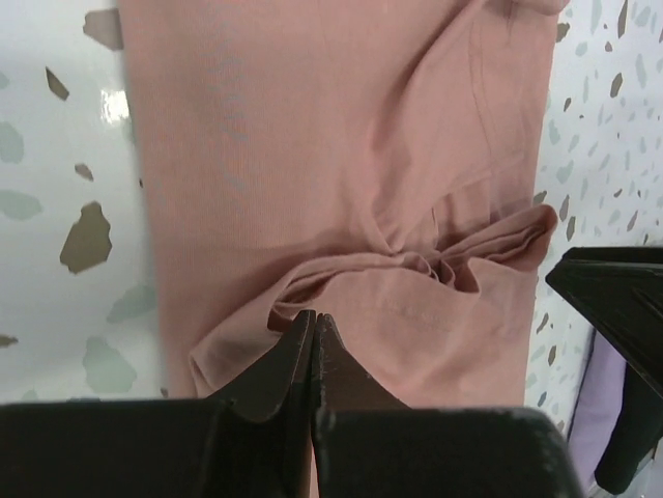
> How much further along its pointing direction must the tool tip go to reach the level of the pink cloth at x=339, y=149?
6.2 cm
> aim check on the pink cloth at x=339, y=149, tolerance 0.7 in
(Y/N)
N
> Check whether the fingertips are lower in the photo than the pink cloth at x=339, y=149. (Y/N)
Y
